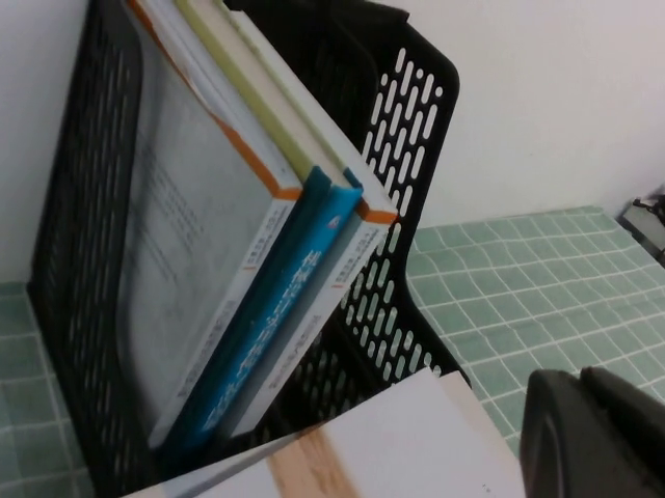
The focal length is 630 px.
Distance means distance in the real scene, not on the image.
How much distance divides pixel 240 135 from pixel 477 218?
0.618 m

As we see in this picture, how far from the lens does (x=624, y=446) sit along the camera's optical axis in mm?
86

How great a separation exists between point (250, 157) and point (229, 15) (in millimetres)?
137

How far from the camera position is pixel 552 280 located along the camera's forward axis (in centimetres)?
84.2

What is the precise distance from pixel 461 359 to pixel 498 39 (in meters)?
0.324

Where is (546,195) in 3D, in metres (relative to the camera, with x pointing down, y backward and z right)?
(-0.087, -0.918, 0.306)

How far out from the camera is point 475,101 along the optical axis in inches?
26.59

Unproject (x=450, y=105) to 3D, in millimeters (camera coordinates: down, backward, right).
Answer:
(-114, -477, 87)

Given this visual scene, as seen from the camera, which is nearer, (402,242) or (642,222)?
(402,242)

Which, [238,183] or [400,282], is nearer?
[238,183]

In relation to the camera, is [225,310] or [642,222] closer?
[225,310]

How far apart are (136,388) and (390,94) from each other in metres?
0.302

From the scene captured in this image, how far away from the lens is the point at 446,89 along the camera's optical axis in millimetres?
479

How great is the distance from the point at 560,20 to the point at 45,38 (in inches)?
19.31

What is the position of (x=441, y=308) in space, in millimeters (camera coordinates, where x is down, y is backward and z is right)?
(59, -709, 120)

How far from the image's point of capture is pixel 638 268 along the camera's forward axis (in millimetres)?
956

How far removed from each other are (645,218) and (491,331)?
544 mm

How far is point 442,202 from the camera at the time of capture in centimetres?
78.9

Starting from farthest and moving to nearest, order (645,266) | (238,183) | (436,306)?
(645,266), (436,306), (238,183)

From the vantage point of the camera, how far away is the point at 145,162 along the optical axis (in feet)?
1.237

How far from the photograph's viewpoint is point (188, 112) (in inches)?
13.09

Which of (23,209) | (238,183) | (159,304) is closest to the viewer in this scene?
(238,183)

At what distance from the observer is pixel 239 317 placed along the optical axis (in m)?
0.340
